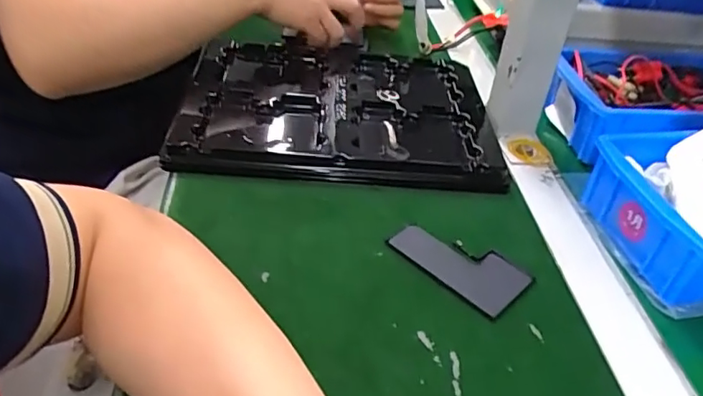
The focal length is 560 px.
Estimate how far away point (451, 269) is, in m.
0.403
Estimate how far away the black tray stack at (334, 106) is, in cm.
54.3
